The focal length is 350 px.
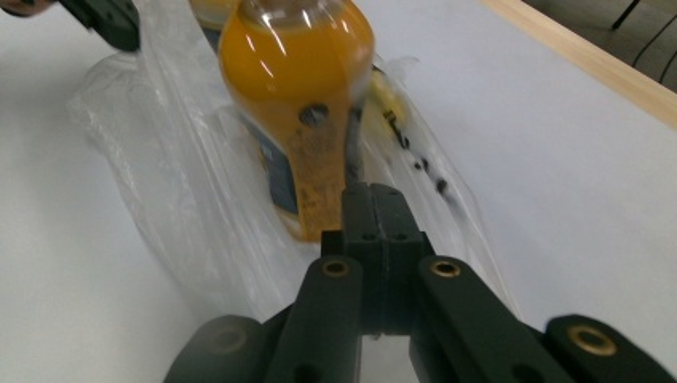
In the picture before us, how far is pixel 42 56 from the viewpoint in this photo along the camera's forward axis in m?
0.337

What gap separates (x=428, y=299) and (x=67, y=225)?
263mm

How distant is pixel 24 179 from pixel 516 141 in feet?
1.212

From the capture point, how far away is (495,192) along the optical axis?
9.32 inches

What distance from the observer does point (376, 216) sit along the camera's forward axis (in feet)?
0.301

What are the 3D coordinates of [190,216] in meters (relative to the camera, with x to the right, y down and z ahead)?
(-0.099, 0.017, 0.234)

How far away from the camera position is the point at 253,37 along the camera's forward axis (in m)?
0.111

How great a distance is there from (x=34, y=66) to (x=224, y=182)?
255mm

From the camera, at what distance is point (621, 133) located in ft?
0.856

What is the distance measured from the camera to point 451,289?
64 millimetres

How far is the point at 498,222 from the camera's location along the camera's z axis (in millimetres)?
225

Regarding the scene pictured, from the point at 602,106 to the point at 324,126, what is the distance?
0.266 meters

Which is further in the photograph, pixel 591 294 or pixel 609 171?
pixel 609 171

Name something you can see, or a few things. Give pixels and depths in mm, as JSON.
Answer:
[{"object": "bag", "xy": [182, 198], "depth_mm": 241}, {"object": "bottle", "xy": [299, 102], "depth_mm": 117}]

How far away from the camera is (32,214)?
9.47 inches

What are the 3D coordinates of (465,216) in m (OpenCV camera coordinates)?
(0.084, 0.017, 0.228)

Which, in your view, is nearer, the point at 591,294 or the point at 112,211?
the point at 591,294
